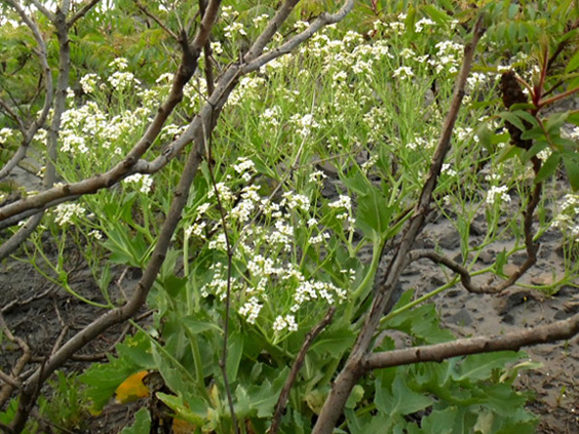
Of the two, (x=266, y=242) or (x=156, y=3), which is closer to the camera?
(x=266, y=242)

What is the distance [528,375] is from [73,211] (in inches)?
75.4

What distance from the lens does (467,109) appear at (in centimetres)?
269

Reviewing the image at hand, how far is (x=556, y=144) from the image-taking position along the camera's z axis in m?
1.07

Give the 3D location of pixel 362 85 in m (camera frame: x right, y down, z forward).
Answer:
(0.35, -0.62, 2.93)

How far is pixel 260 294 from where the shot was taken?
194cm

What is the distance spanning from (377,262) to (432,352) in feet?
3.50

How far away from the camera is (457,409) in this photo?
203 centimetres

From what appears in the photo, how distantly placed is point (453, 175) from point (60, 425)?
1774 millimetres

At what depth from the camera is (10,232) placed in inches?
114

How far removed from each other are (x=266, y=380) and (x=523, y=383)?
3.95ft

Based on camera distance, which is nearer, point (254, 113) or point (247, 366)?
point (247, 366)

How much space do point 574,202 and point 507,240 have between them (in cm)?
128

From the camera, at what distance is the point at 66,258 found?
147 inches

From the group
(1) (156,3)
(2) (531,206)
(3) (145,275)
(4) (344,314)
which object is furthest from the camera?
(1) (156,3)

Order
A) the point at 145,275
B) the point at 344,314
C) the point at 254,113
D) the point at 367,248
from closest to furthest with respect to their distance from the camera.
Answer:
the point at 145,275 < the point at 344,314 < the point at 254,113 < the point at 367,248

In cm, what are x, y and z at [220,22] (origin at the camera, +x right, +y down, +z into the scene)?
(-35, -99, 316)

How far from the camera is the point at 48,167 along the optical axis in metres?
2.12

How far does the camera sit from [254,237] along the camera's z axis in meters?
2.48

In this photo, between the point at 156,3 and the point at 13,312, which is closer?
the point at 13,312

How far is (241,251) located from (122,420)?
936 mm

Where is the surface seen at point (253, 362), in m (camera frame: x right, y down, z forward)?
(-0.13, 0.51, 2.13)

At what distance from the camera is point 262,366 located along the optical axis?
2.10 metres
